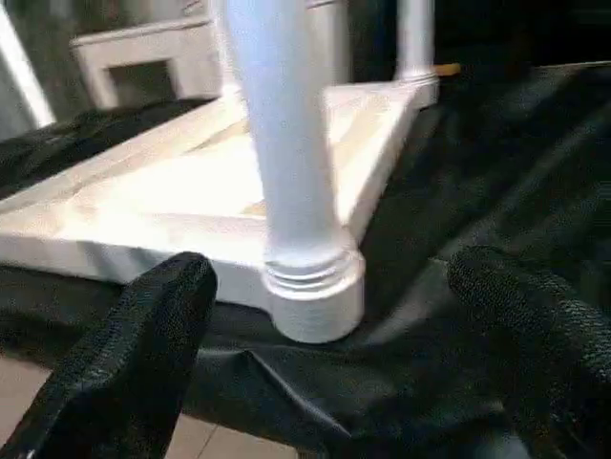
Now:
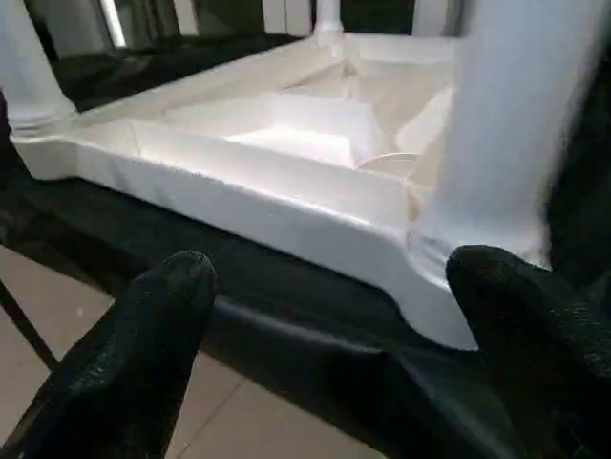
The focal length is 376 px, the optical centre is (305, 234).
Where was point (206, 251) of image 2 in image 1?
hidden
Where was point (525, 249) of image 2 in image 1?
[331, 257]
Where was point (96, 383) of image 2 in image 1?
on the gripper
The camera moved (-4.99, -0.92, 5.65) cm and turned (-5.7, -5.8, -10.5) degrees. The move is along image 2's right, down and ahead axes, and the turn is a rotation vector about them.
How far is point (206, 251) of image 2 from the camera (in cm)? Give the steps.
Same point in image 1: hidden, so can't triangulate
Estimated depth ≈ 23.4 cm
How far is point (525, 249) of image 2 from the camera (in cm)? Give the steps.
Same point in image 1: (331, 257)
Lens distortion: small
With the camera's turn undone = (331, 257) rotated by (5.7, 5.8, 10.5) degrees = (368, 228)
Shift in x = 368 − 525 = -157 px
Pixels from centre = 368 − 305 = 63 px
Depth = (focal length × move right − pixels from centre × move ahead) / shift = (376 × (-4.99) − 63 × 5.65) / (-157) = (-1876.24 − 355.95) / (-157) = -2232.19 / (-157) = 14.2 cm
